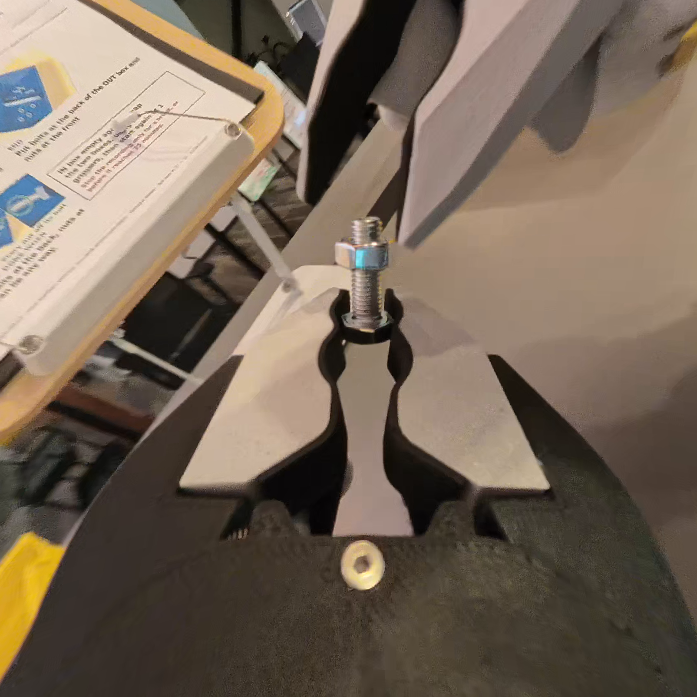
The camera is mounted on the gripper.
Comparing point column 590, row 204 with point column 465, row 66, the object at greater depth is point column 590, row 204.
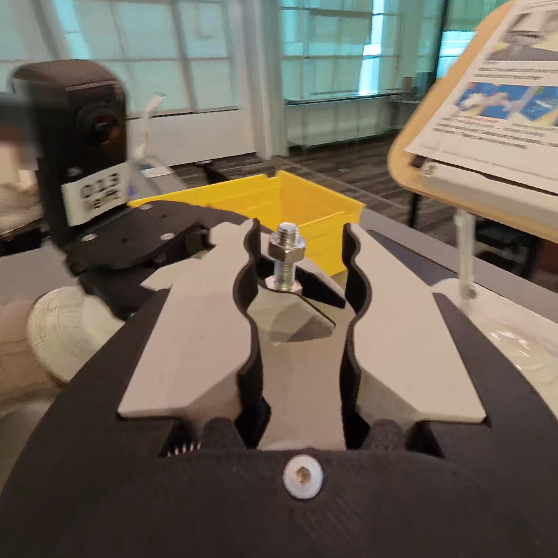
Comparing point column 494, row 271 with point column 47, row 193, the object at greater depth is point column 494, row 271.
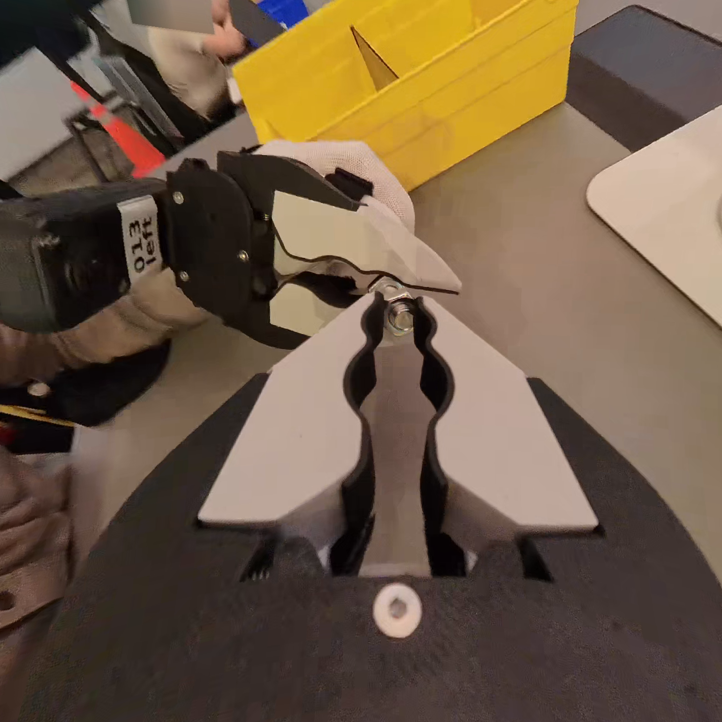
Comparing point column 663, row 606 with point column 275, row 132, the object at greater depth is point column 275, row 132.
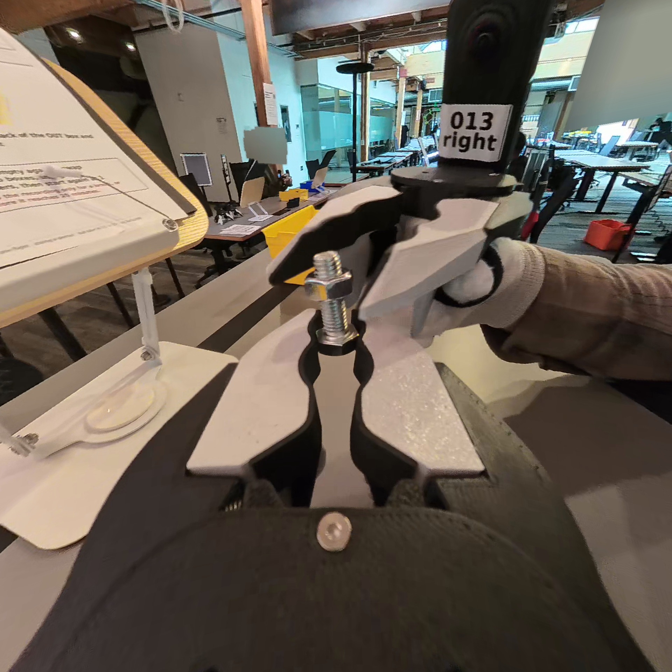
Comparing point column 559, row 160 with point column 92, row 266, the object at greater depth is point column 559, row 160.
